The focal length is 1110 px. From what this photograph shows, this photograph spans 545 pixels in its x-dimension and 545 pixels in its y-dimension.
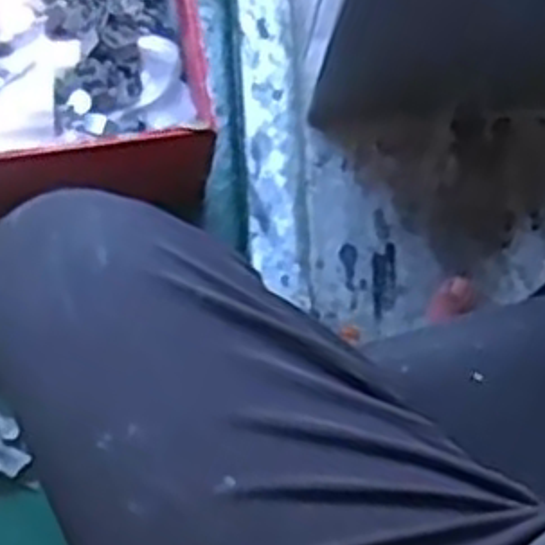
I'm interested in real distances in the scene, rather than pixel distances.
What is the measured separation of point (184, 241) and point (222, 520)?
0.525ft

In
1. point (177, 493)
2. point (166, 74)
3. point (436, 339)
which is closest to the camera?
point (177, 493)

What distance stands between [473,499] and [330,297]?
0.52 m

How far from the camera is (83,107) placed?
108.7 centimetres

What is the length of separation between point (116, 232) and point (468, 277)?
0.54 meters

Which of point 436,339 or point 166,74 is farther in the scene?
point 166,74

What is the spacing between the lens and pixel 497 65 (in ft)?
3.43

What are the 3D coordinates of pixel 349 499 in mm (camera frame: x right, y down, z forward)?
(35, 104, 509)

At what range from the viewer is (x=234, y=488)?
49.9 cm

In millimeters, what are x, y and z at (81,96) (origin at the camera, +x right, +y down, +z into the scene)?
(-186, -171, 1088)

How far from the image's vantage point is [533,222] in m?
1.06

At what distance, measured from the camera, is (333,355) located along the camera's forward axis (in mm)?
567

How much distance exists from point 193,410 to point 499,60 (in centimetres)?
63.3

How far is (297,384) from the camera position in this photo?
0.54 meters

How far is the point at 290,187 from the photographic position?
106.9 centimetres

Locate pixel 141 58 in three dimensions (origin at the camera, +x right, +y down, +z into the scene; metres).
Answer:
(-0.131, -0.211, 1.114)

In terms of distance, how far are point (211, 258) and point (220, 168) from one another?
0.62m

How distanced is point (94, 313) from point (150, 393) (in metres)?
0.05

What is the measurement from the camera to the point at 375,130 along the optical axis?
3.417 ft

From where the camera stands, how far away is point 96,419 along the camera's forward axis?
0.53m

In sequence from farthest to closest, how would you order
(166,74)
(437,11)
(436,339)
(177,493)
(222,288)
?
(166,74) > (437,11) > (436,339) > (222,288) > (177,493)

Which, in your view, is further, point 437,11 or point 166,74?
point 166,74

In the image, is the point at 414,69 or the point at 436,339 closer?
the point at 436,339
